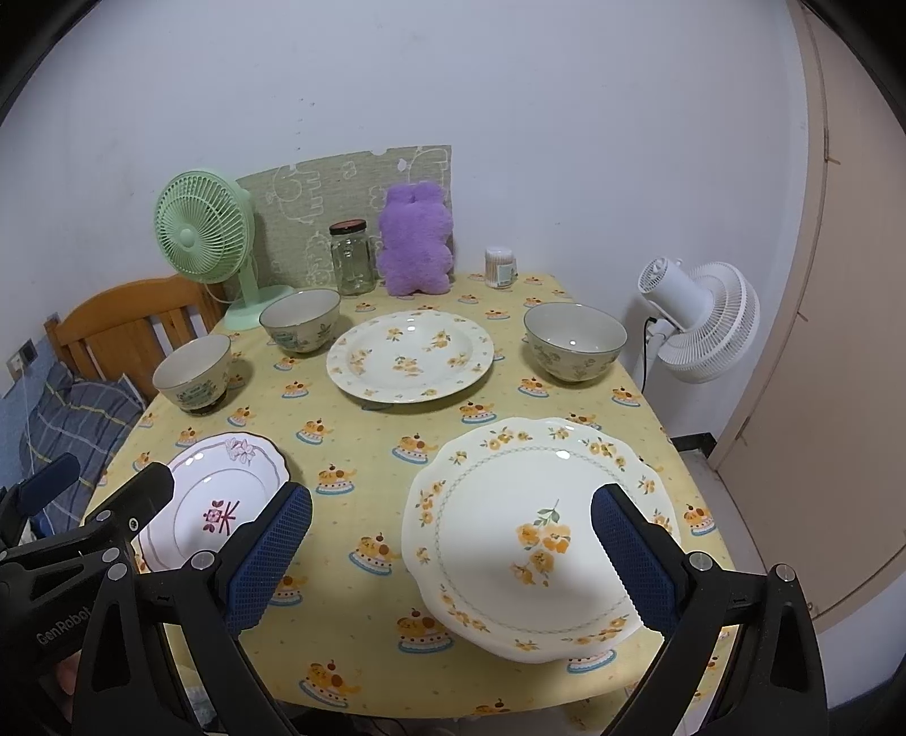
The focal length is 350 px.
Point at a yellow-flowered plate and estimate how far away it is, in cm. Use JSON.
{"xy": [417, 356], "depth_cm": 45.8}
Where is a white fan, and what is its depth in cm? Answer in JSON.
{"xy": [706, 328], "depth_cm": 55.4}
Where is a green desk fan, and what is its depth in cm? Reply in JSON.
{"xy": [203, 213], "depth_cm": 38.6}
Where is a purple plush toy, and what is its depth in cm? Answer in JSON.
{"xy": [417, 223], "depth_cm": 56.6}
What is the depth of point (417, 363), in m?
0.445
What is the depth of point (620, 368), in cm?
43.5
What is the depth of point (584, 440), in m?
0.299
